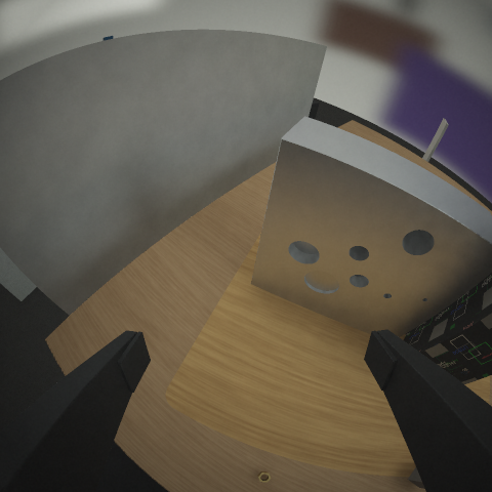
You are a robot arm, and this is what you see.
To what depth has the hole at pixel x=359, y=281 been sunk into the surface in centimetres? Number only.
1.1
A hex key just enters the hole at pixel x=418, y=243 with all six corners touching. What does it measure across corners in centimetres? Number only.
2.3
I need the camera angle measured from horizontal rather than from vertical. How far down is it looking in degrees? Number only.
51
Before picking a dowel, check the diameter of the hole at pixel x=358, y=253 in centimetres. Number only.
1.5
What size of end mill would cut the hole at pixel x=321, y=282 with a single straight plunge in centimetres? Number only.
3.2
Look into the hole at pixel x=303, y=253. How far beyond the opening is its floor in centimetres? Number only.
1.2
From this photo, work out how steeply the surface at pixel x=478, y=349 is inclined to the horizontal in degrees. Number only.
90
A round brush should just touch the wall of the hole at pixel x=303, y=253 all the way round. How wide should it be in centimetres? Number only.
2.6
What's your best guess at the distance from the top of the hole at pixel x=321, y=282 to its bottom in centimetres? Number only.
0.3
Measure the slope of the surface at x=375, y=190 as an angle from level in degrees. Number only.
90
